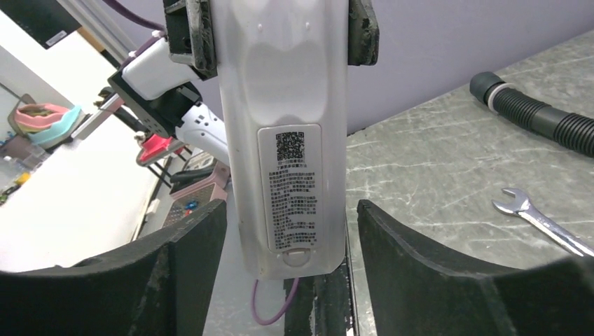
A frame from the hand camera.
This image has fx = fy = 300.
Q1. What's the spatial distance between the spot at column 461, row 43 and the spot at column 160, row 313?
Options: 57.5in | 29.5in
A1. 29.5in

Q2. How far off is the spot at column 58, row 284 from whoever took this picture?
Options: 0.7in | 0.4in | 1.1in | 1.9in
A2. 1.9in

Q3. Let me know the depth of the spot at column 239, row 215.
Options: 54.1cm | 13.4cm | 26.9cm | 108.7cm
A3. 13.4cm

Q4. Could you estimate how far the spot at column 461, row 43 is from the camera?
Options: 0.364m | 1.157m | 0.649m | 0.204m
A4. 0.649m

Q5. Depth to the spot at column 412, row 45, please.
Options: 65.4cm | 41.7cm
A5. 65.4cm

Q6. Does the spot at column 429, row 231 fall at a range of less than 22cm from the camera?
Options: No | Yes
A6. No

